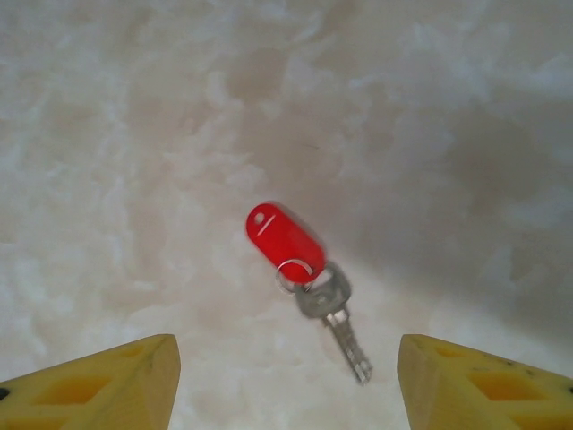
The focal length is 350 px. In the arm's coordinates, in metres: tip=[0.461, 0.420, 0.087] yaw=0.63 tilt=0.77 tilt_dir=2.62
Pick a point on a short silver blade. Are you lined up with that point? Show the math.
Short silver blade: pixel (340, 327)
Where the gripper would land if lowered straight down: (345, 333)
Error right in the picture ≈ -0.002 m
Error up in the picture ≈ 0.002 m
Picture right, in the arm's axes = (cos(yaw), sin(yaw)) = (cos(0.63), sin(0.63)) = (0.808, 0.589)
Picture up, in the arm's axes = (-sin(yaw), cos(yaw)) = (-0.589, 0.808)
Move = error right × picture right + error up × picture up = -0.002 × (0.808, 0.589) + 0.002 × (-0.589, 0.808) = (-0.003, 0.000) m
New position = tip + move = (0.461, 0.420) + (-0.003, 0.000) = (0.458, 0.420) m
Length of the move = √((-0.003)² + 0.000²) = 0.003 m
Lined up (within 0.02 m)? 0.003 < 0.02, so yes
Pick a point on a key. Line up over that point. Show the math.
Key: pixel (285, 237)
Where the gripper would land if lowered straight down: (345, 333)
Error right in the picture ≈ -0.025 m
Error up in the picture ≈ 0.043 m
Picture right, in the arm's axes = (cos(yaw), sin(yaw)) = (cos(0.63), sin(0.63)) = (0.808, 0.589)
Picture up, in the arm's axes = (-sin(yaw), cos(yaw)) = (-0.589, 0.808)
Move = error right × picture right + error up × picture up = -0.025 × (0.808, 0.589) + 0.043 × (-0.589, 0.808) = (-0.046, 0.020) m
New position = tip + move = (0.461, 0.420) + (-0.046, 0.020) = (0.415, 0.440) m
Length of the move = √((-0.046)² + 0.020²) = 0.050 m
Already lined up (within 0.02 m)? 0.050 ≥ 0.02, so no
